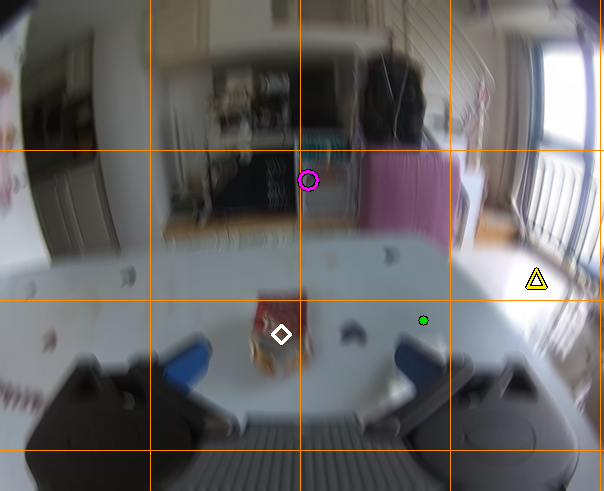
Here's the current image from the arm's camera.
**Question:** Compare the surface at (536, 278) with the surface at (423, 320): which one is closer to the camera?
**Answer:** surface at (423, 320)

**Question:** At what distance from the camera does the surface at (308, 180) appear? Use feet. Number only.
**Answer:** 6.0

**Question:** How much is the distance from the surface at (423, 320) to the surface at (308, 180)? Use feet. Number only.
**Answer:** 5.6

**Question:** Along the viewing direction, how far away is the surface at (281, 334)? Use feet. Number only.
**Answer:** 0.8

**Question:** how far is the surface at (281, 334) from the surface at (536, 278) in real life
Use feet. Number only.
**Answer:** 8.0

